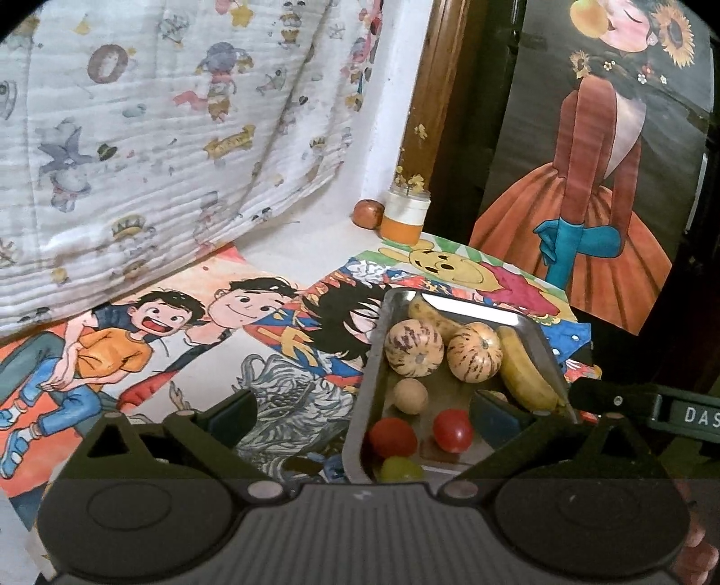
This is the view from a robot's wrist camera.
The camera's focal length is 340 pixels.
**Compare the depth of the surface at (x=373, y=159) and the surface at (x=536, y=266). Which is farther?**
surface at (x=536, y=266)

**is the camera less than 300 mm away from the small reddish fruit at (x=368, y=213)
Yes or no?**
No.

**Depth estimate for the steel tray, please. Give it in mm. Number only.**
210

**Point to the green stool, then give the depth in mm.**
Not visible.

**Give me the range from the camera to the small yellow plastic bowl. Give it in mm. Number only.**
Not in this picture.

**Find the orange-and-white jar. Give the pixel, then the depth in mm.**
(x=405, y=216), 585 mm

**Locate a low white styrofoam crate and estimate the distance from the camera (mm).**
Not in view.

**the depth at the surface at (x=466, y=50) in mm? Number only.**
533

